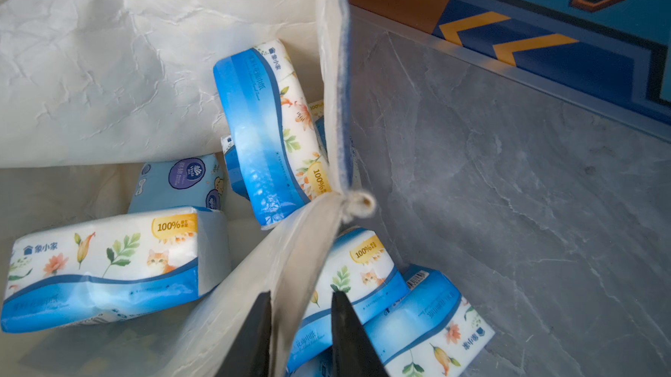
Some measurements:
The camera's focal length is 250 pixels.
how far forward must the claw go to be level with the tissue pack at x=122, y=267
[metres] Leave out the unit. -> 0.059
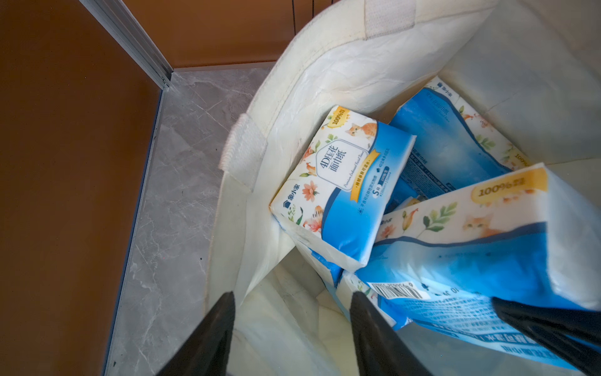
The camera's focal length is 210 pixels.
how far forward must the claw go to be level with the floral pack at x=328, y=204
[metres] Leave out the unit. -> 0.094
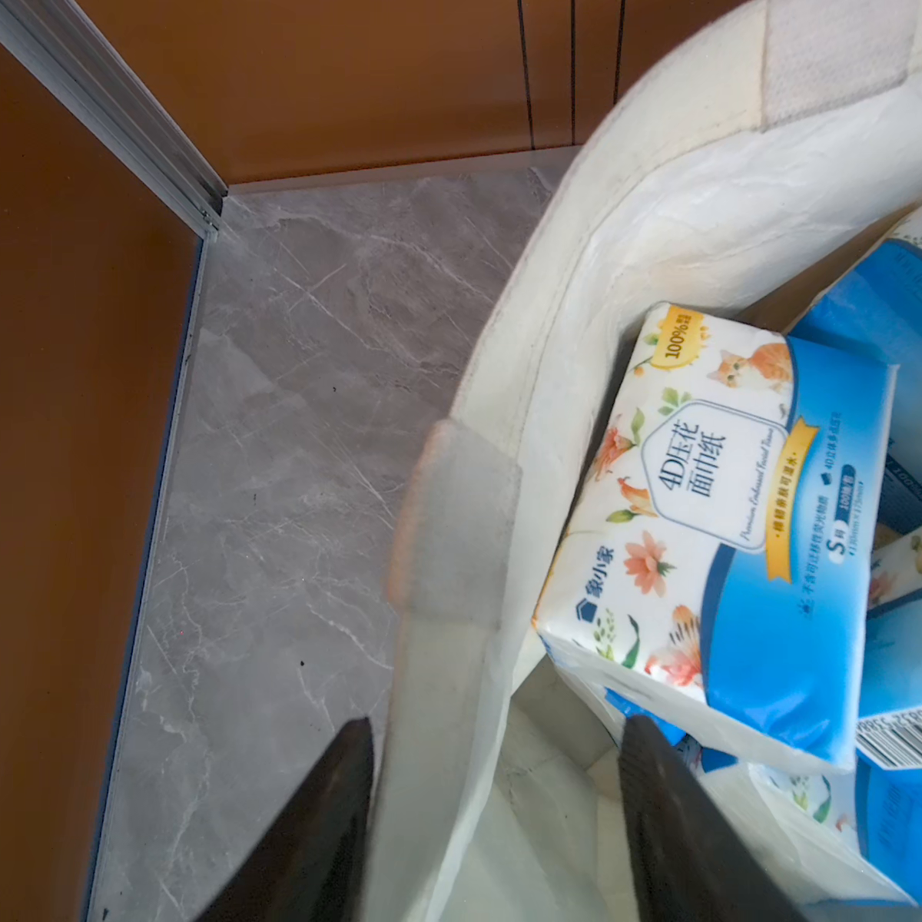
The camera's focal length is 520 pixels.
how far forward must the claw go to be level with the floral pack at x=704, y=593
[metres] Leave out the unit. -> 0.059
